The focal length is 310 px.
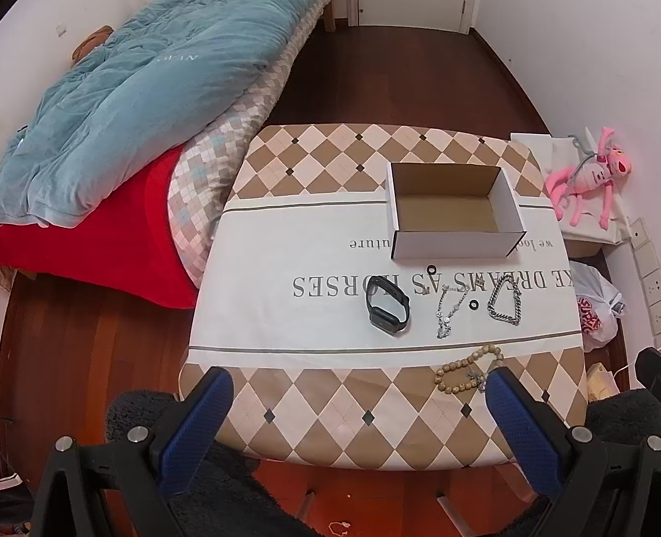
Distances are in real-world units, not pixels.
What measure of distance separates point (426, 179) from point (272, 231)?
0.246 metres

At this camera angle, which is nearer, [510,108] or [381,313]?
[381,313]

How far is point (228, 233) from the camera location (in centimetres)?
46.9

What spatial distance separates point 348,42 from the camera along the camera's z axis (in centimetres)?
168.0

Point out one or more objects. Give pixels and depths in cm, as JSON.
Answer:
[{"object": "bed", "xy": [154, 79], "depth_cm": 44.4}, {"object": "table", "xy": [304, 249], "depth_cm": 44.1}]

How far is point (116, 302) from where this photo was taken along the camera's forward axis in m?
0.929

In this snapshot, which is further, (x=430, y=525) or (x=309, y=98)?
(x=309, y=98)

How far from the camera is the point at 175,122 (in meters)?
0.470

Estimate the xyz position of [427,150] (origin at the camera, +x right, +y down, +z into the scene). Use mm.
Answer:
(173, -218, 511)

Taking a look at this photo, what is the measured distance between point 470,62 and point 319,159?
68.53 inches

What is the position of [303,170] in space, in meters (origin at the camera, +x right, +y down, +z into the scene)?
(-0.048, -0.168, 0.511)

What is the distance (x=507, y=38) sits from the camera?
1216 millimetres

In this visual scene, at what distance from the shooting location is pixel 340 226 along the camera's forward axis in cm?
45.3

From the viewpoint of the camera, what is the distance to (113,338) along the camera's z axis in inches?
34.22

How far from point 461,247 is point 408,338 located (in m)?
0.141

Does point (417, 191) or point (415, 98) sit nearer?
point (417, 191)

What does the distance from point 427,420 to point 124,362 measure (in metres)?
0.964

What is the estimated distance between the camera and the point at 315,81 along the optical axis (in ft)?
4.709
